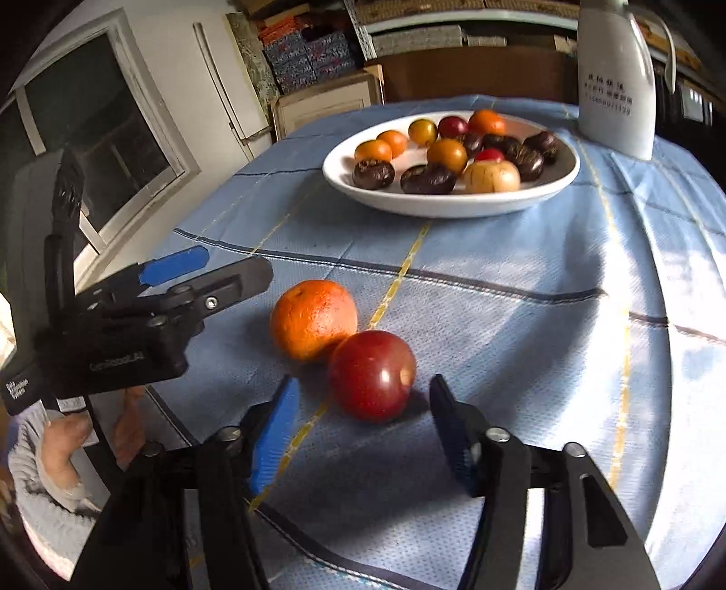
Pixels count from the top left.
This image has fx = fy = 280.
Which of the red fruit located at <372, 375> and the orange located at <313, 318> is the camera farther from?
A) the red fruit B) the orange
B
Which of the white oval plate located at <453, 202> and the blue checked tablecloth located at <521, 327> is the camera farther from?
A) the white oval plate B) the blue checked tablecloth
A
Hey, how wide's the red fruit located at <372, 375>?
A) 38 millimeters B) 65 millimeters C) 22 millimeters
A
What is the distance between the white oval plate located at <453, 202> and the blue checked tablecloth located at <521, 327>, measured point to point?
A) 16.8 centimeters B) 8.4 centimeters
B
